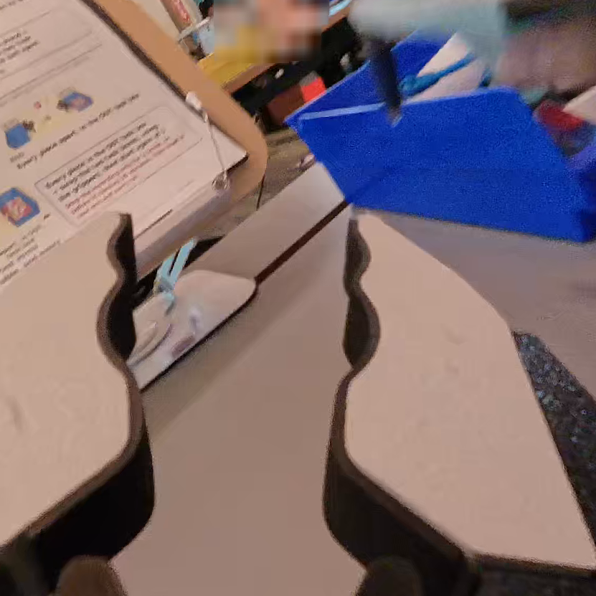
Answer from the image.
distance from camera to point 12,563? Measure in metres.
Maybe 0.06 metres.
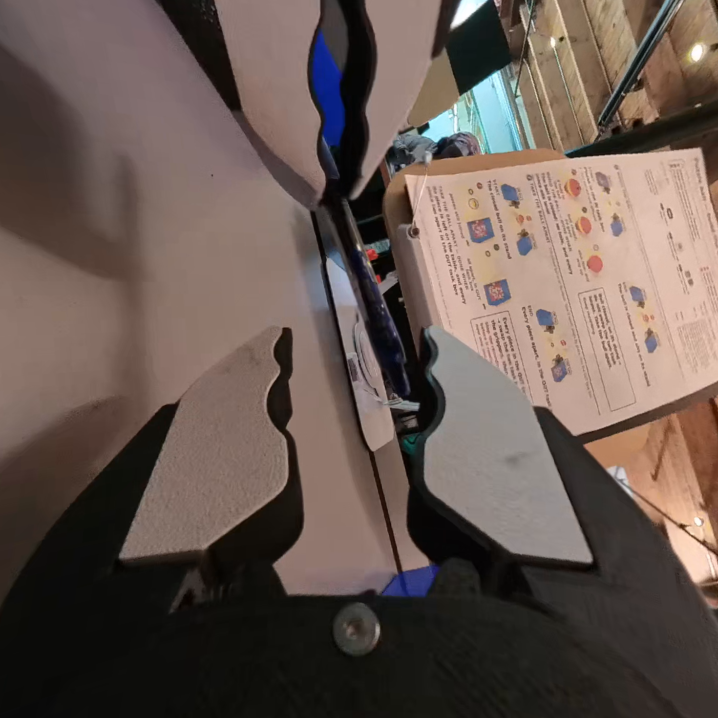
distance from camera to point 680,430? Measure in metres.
Maybe 4.79 metres.
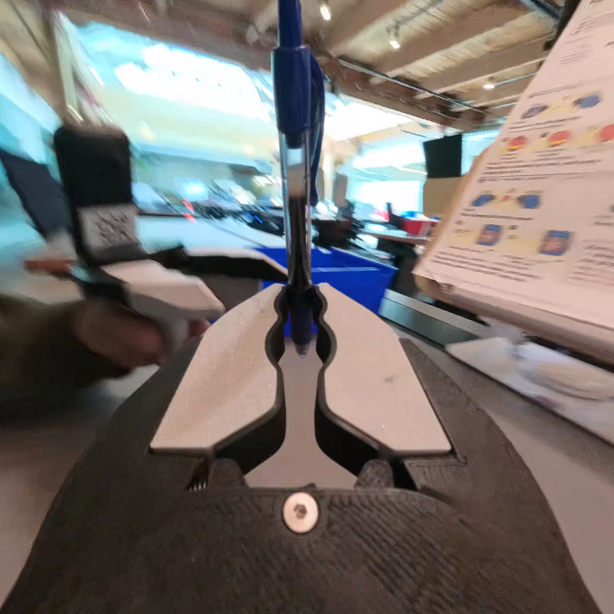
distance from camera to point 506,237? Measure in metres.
Maybe 0.34 metres.
